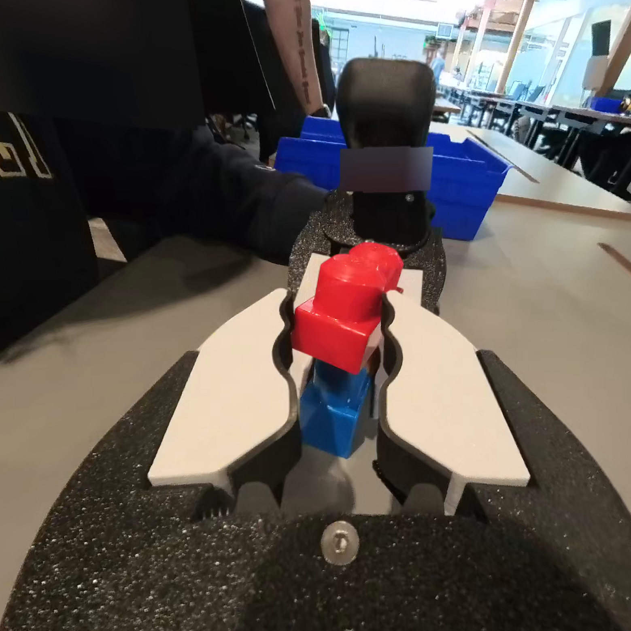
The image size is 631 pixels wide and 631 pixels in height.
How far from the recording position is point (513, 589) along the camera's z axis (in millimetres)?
41

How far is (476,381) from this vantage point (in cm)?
7.9

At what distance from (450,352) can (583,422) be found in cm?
20.0

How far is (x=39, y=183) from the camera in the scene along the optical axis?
262mm

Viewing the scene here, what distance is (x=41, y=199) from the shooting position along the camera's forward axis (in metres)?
0.265

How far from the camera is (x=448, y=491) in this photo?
0.060m

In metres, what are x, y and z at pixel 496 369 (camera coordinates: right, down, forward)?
(0.048, 0.014, 0.082)

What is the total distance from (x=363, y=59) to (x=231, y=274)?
0.232 m

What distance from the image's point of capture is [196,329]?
26.6cm

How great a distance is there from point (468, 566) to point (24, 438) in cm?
22.9

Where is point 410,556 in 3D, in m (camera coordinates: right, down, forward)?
(0.014, 0.035, 0.046)

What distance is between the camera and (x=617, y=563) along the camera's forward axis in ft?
0.150

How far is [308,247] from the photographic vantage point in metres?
0.217

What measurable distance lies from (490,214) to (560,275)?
8.19 inches

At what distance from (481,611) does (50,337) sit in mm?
297

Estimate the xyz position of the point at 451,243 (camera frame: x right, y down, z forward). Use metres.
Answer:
(0.189, -0.099, 0.435)

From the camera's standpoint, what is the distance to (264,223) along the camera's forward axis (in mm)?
350

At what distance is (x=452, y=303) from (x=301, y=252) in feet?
0.589
